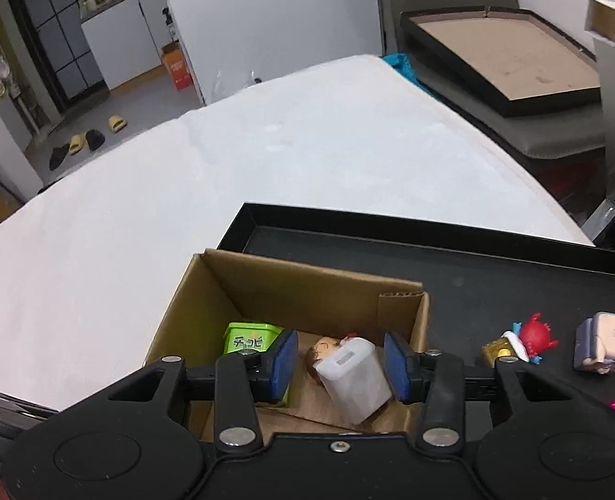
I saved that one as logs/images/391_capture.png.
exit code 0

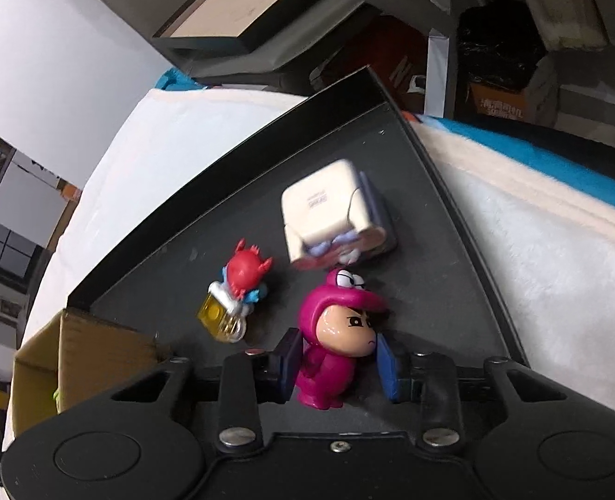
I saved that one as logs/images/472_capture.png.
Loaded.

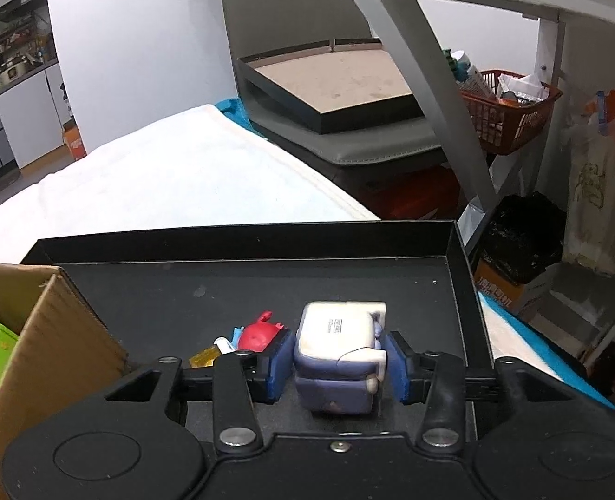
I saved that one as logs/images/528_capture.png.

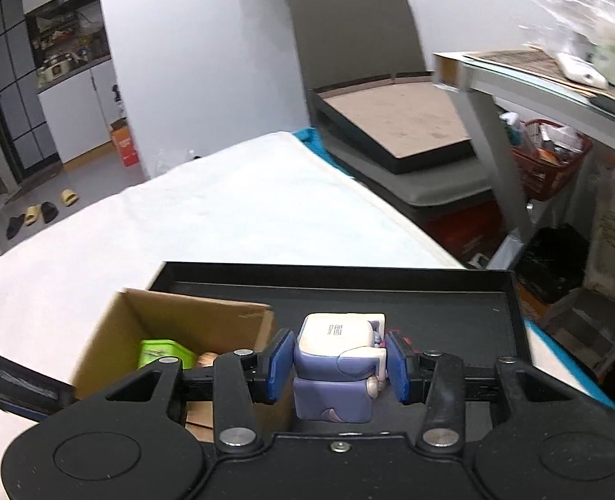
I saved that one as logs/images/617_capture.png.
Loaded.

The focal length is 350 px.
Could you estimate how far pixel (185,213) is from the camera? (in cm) Approximately 57.5 cm
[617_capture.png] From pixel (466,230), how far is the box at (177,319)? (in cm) Approximately 61.5 cm
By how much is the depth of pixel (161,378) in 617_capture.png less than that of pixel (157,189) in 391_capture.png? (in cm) 39.9 cm
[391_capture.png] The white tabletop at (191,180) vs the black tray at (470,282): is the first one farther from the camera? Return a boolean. True
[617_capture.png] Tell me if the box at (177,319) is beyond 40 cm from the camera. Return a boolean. False
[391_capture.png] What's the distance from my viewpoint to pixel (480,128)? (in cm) Approximately 47.2 cm
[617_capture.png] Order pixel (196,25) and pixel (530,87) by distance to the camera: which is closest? Pixel (530,87)
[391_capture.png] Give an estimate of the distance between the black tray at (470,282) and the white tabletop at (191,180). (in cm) Approximately 38.7 cm
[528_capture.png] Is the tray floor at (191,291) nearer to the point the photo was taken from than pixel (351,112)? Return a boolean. True
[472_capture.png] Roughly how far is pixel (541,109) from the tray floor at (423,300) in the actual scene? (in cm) Approximately 56.5 cm
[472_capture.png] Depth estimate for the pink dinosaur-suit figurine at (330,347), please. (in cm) Approximately 13.0 cm
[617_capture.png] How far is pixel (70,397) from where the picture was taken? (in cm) Approximately 21.3 cm
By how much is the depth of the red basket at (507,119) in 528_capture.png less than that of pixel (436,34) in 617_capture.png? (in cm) 42.8 cm
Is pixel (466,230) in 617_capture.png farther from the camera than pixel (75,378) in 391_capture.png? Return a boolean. True
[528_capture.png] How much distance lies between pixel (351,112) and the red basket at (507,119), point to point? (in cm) Approximately 22.9 cm
